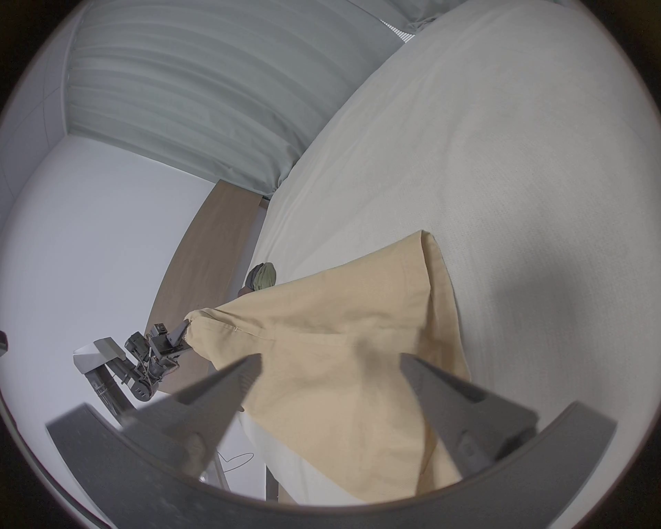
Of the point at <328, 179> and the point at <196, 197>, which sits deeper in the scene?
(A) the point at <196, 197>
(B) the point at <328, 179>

(A)

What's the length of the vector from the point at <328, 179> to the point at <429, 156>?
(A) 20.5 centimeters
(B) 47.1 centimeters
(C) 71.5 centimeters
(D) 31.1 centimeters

(D)

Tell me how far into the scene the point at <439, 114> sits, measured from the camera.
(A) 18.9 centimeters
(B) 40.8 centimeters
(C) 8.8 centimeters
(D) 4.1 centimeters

(A)

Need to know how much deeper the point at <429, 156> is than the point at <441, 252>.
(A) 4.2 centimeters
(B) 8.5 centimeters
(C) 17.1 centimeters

(A)

